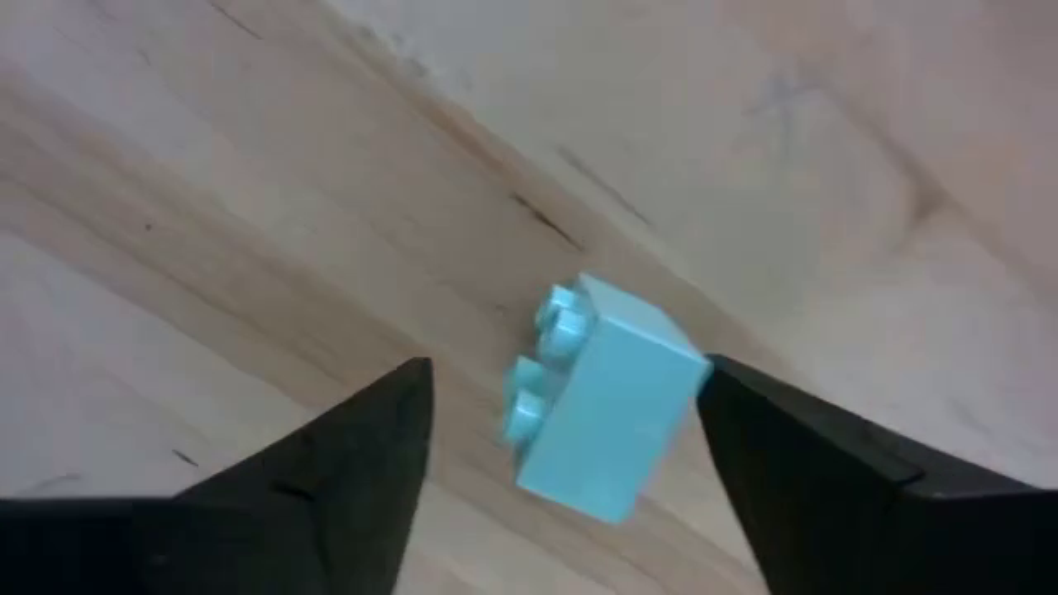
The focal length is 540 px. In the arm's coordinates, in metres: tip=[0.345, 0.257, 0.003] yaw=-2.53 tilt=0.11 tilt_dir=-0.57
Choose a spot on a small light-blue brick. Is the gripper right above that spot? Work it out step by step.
Small light-blue brick: at (597, 397)
Spot straight below the gripper: (580, 386)
Offset right in the image ≈ 0.002 m
Offset up in the image ≈ 0.010 m (measured parallel to the ground, though from here the point appears below the landing spot)
Image right, in the arm's axes = (cos(yaw), sin(yaw)) = (cos(-2.53), sin(-2.53)) = (-0.819, -0.574)
Image up, in the arm's axes = (-sin(yaw), cos(yaw)) = (0.574, -0.819)
Move = offset right × image right + offset up × image up = 0.002 × (-0.819, -0.574) + 0.010 × (0.574, -0.819) = (0.004, -0.009) m
Target = tip + move = (0.345, 0.257) + (0.004, -0.009) = (0.349, 0.248) m
Length of the move = √(0.004² + (-0.009)²) = 0.010 m
Lined up (within 0.02 m)? 0.010 < 0.02, so yes
